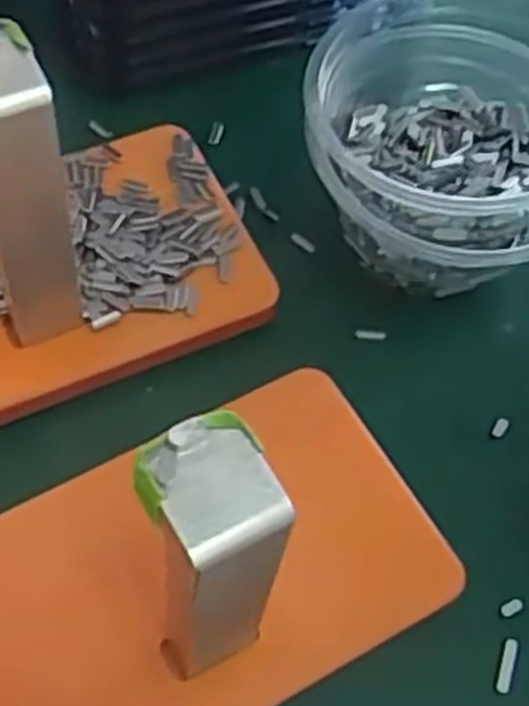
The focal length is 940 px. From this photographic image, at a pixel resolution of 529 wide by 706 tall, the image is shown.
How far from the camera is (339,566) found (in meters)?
0.307

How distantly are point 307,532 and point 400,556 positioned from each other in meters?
0.032

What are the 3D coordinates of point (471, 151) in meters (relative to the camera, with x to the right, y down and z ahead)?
(0.079, -0.077, 0.377)

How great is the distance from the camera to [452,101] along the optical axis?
0.384 m

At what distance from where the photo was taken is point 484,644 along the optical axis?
0.316 metres

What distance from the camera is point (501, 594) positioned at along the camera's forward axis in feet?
1.063

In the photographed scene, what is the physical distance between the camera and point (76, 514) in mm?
308

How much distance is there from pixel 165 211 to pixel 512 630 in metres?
0.201

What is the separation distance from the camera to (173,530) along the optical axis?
7.75 inches

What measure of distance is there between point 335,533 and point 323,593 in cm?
2.1

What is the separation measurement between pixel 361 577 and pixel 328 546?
1.5 centimetres

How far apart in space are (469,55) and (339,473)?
0.172m

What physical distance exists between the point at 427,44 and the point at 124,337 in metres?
0.162

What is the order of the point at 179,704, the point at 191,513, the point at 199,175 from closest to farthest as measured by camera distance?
the point at 191,513 < the point at 179,704 < the point at 199,175

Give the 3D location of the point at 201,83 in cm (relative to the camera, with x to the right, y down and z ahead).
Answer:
(-2.8, -11.6, 41.9)

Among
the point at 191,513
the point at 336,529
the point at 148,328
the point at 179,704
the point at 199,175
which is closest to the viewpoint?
the point at 191,513

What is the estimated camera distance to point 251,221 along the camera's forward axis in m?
0.397

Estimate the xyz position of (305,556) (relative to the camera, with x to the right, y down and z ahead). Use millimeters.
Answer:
(14, 67, 308)

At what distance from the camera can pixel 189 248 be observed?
1.200 ft

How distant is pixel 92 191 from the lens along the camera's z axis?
373mm

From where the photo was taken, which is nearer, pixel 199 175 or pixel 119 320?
pixel 119 320

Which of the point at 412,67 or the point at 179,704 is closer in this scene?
the point at 179,704

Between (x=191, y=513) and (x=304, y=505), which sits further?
(x=304, y=505)
